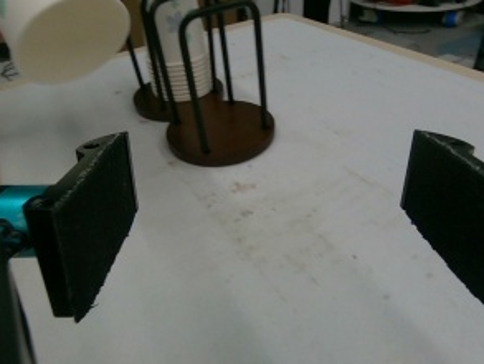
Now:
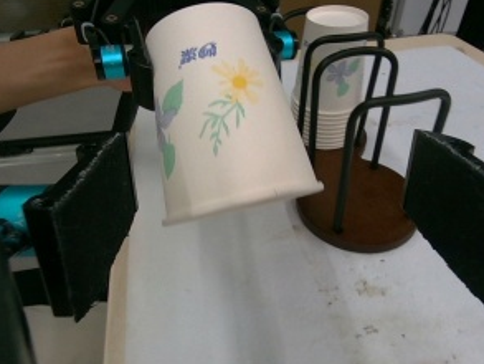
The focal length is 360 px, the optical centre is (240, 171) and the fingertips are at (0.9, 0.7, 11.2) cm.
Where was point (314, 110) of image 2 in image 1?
[162, 63]
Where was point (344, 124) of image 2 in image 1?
[195, 73]
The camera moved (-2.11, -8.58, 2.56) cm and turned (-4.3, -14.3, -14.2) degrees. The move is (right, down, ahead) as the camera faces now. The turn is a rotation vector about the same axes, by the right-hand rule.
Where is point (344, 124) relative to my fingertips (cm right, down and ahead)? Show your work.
Match in image 1: (195, 73)
Lens distortion: small
Corrected for the turn = (195, 73) rotated by (4.3, 14.3, 14.2) degrees = (314, 45)
Shift in y = 45 - 124 = -79 px
Pixels from centre = 45 - 171 = -126 px
Depth = (focal length · move down - pixels from centre · move ahead) / shift = (360 · (-8.58) - (-126) · 2.56) / (-79) = (-3088.8 - (-322.56)) / (-79) = -2766.24 / (-79) = 35.0 cm
Right of the camera = (x - centre x) · depth / focal length = (344 - 240) · 35.0 / 360 = 10.1 cm
Down from the camera = (y - centre y) · depth / focal length = (124 - 171) · 35.0 / 360 = -4.6 cm
From the fingertips = (right, down, depth) - fingertips = (10.1, -4.6, 35.0) - (0.9, 0.7, 11.2) = (9.2, -5.3, 23.8) cm
Between the fingers? no
